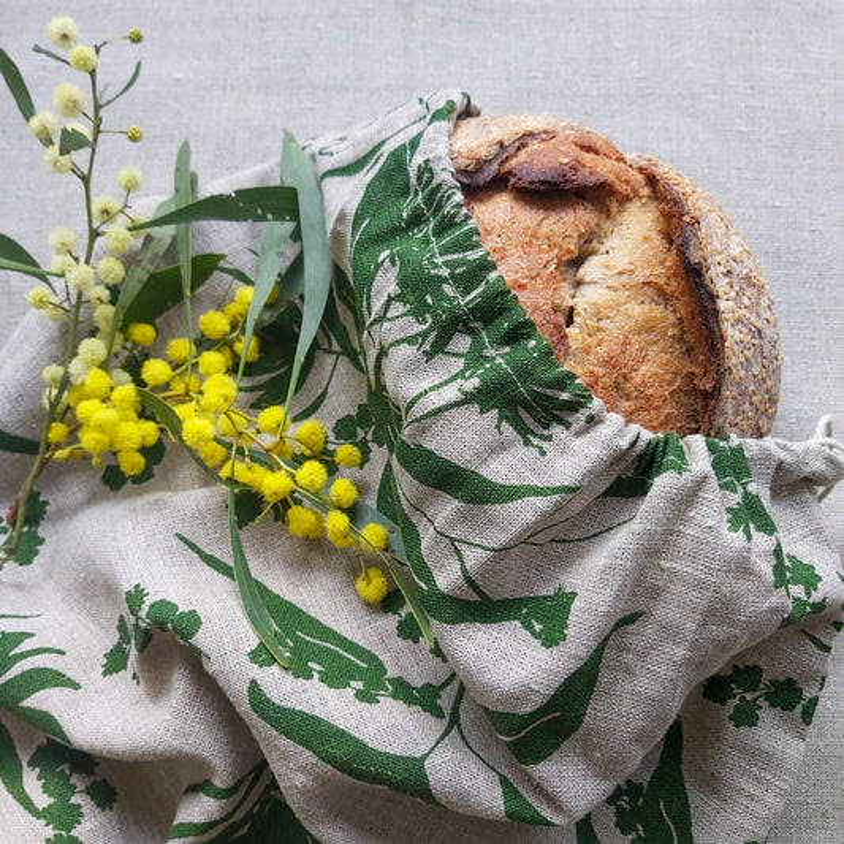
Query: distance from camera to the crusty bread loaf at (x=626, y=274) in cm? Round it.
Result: 66 centimetres
